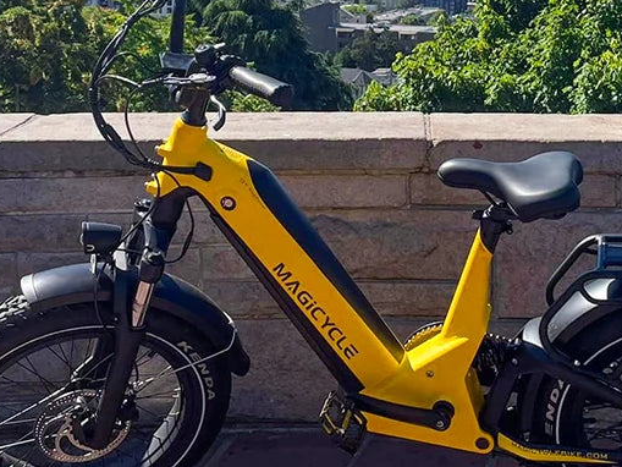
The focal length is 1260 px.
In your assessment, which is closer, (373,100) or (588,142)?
(588,142)

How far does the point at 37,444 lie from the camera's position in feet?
11.4

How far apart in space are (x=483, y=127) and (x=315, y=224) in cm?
61

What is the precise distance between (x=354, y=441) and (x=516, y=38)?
2047cm

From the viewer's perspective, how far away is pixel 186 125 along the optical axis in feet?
10.4

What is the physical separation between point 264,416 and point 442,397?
3.41ft

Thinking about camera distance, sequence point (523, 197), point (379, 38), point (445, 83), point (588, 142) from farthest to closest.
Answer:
point (379, 38), point (445, 83), point (588, 142), point (523, 197)

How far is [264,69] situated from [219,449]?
38.6 m

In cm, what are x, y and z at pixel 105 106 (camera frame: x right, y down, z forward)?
(-401, -252, 2560)

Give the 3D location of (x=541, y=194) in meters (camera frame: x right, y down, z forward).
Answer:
(0.54, -0.09, 2.92)

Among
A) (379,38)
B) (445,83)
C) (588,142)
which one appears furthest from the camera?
(379,38)

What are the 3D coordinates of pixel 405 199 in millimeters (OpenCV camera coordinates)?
(289, -103, 3875)

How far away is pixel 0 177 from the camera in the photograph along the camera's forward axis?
395 cm

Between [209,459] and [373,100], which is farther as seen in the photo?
[373,100]

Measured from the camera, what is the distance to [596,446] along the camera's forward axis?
3.12 m

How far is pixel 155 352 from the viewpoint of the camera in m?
3.40

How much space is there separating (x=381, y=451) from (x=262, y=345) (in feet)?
1.68

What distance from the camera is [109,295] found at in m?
3.26

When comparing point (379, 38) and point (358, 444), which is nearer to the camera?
point (358, 444)

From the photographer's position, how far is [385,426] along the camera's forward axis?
3273 millimetres

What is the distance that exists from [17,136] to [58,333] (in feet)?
2.94

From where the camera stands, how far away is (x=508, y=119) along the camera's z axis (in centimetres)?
415

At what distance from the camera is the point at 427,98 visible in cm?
2160
